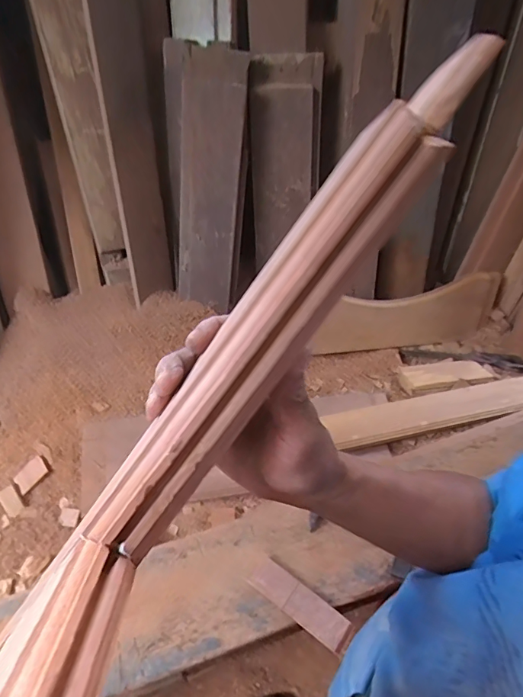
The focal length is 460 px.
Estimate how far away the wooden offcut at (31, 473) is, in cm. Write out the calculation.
Opposite edges: (17, 488), (45, 460)
True size: about 8.4 cm
Apparent size = sqrt((45 - 17)^2 + (488 - 460)^2) = 40 px
Depth = focal length * true size / apparent size = 460 * 8.4 / 40 = 96.6 cm
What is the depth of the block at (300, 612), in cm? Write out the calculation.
Opposite edges: (256, 568), (348, 644)
True size: about 18.0 cm
Apparent size = sqrt((348 - 256)^2 + (644 - 568)^2) = 119 px
Depth = focal length * true size / apparent size = 460 * 18.0 / 119 = 69.6 cm
